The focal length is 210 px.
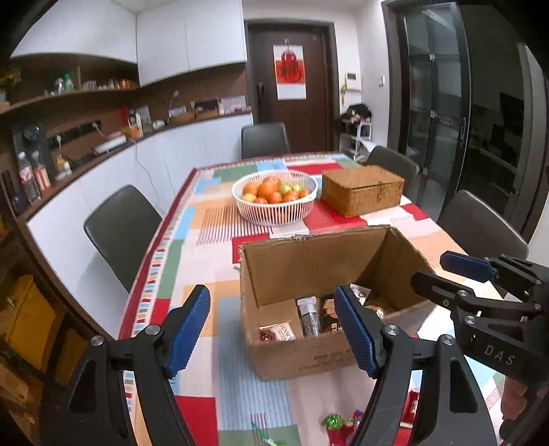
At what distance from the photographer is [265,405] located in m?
0.223

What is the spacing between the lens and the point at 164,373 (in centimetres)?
6.1

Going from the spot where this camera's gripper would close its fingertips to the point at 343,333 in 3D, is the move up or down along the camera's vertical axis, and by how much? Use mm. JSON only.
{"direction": "down", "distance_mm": 57}

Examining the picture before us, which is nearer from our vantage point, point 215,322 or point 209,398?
point 209,398

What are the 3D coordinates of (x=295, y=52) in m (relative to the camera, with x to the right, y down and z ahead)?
(0.266, -2.000, 1.689)

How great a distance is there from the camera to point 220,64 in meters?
1.352

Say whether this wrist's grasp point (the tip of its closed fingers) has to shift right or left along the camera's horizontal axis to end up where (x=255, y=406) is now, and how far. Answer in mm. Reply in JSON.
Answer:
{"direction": "left", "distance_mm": 22}

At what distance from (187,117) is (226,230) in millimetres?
1702

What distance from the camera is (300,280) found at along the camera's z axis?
12.99 inches

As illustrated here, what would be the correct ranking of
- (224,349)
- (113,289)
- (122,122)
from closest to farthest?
1. (224,349)
2. (113,289)
3. (122,122)

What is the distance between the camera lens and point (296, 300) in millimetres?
360

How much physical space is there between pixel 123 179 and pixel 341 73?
2301 millimetres

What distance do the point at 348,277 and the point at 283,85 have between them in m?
2.326

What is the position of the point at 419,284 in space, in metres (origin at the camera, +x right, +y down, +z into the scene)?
(0.111, 0.039, 0.127)

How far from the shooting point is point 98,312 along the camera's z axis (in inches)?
27.70

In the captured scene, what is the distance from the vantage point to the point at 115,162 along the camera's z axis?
97.1 centimetres

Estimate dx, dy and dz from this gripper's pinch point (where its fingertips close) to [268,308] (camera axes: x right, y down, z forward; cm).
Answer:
(-0.5, 9.6, 22.3)

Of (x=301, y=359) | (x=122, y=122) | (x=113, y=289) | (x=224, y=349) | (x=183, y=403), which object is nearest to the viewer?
(x=301, y=359)

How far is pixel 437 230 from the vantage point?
49.6cm

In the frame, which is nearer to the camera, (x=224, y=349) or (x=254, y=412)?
(x=254, y=412)

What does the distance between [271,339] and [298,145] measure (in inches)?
95.64

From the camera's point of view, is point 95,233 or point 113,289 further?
point 113,289

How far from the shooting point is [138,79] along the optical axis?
4.340 feet

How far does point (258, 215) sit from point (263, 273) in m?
0.272

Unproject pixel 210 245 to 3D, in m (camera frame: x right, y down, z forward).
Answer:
(-0.158, 0.031, 0.529)

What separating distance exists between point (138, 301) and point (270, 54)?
248.0 centimetres

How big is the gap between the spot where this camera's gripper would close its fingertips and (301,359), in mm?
126
